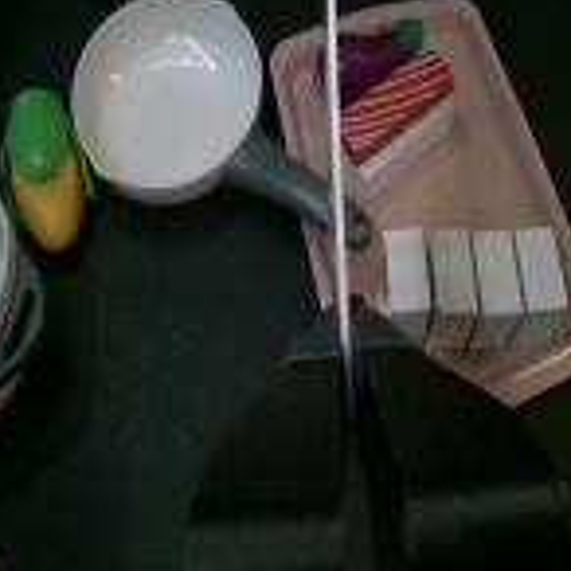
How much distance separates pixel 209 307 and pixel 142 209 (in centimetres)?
6.9

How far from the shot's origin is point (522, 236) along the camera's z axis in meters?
0.31

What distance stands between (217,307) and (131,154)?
0.312 feet

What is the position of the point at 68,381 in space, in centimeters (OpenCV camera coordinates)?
(-11.9, 3.9, 34.5)

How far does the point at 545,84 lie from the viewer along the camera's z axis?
1.296 feet

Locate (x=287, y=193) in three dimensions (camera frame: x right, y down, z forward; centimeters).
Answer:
(0.1, -3.9, 34.6)

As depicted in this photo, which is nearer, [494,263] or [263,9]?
[494,263]

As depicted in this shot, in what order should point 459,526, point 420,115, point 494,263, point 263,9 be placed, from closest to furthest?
1. point 459,526
2. point 494,263
3. point 420,115
4. point 263,9

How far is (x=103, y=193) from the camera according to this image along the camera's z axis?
38.7 cm

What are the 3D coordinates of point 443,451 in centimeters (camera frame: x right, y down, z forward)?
(2.1, 1.7, 8.2)

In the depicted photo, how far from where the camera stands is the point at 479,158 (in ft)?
1.23

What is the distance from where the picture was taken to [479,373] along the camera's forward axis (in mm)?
324

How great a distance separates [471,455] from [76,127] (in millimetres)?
336

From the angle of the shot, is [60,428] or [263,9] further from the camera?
[263,9]

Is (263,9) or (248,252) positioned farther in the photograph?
(263,9)

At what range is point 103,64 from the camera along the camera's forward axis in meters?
0.39

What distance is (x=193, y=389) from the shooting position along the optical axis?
338 millimetres

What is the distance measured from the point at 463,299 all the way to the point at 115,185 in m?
0.21

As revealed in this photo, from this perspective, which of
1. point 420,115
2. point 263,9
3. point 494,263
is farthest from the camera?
point 263,9

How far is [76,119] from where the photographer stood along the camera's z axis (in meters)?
0.37

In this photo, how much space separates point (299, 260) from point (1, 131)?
0.705ft

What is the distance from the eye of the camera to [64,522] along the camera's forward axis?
0.32 meters

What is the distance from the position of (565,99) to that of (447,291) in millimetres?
165
